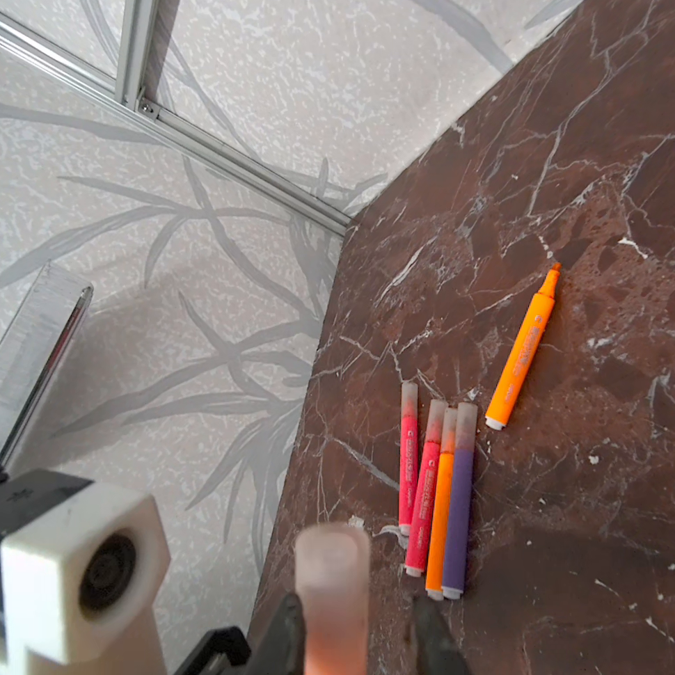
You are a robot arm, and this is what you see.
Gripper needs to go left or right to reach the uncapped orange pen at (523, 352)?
Right.
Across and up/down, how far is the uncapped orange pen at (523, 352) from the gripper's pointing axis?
13.0 centimetres to the right and 7.0 centimetres down.
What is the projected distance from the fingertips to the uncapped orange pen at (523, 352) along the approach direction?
24.1 centimetres.
